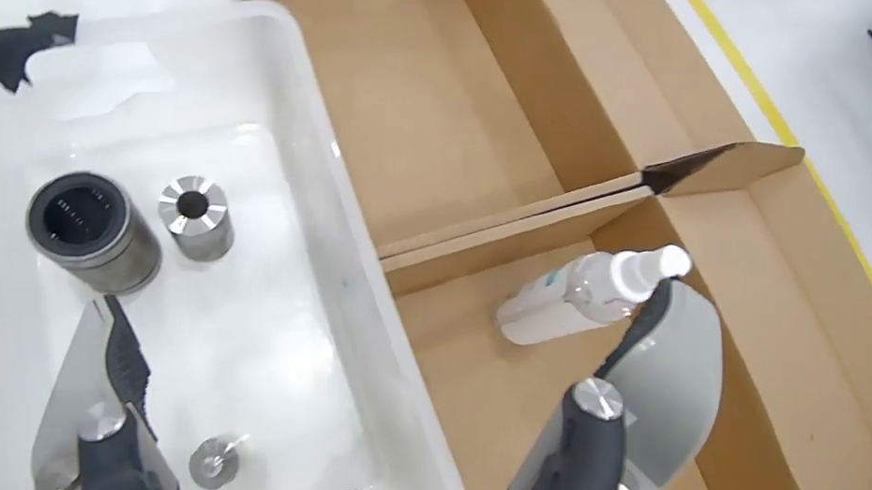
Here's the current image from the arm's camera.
Before I go further, how long is the dark cylindrical bearing at (82, 220) in metres? -> Approx. 0.075 meters.
check: width of the small plastic bottle < 0.02 meters? Reply YES or NO. -> NO.
How wide does the hand have to open to take the dark cylindrical bearing at (82, 220) in metres? -> Approx. 0.048 meters.
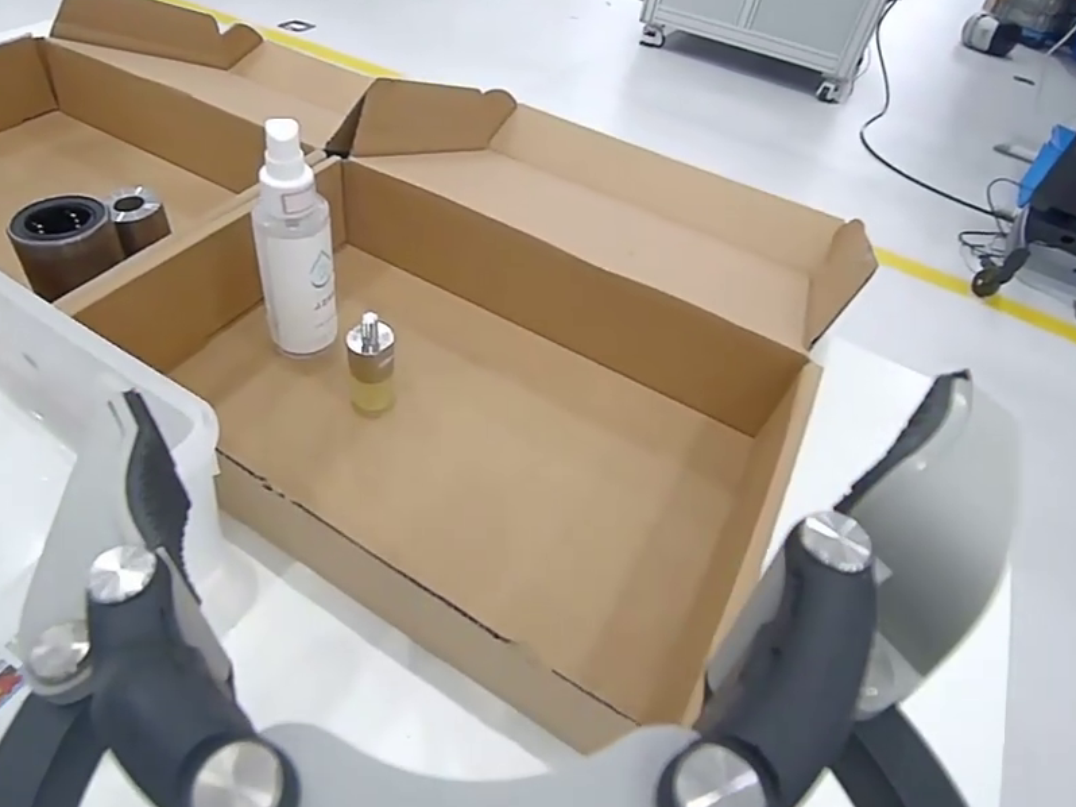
check: width of the bottle at (293, 220) < 0.06 meters? Reply YES or NO. -> YES.
